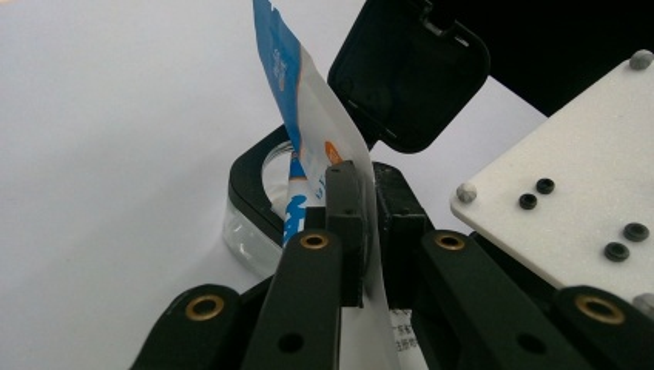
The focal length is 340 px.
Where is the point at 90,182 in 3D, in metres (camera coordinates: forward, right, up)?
(0.225, -0.160, 0.002)

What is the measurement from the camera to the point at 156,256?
21.3 centimetres

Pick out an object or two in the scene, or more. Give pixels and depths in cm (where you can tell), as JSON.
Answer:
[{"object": "open jar", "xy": [255, 208], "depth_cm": 16.3}, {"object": "pouch", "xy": [316, 131]}]

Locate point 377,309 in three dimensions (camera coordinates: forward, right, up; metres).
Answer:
(0.088, 0.013, -0.033)

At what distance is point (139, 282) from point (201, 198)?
2.69 inches

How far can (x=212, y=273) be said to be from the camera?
0.717 feet

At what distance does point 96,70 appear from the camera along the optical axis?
27.3 centimetres

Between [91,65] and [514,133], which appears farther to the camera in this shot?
[514,133]

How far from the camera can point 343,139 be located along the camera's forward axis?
0.378 ft

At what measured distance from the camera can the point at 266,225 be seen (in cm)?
16.6

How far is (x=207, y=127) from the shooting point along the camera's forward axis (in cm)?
27.7

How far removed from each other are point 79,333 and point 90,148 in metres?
0.125

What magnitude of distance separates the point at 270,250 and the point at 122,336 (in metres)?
0.097

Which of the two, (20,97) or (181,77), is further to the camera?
(181,77)

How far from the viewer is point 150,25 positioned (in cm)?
31.7

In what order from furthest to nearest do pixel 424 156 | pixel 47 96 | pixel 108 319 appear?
pixel 424 156, pixel 47 96, pixel 108 319

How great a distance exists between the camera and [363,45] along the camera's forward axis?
182 millimetres

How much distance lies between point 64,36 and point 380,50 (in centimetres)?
27.5
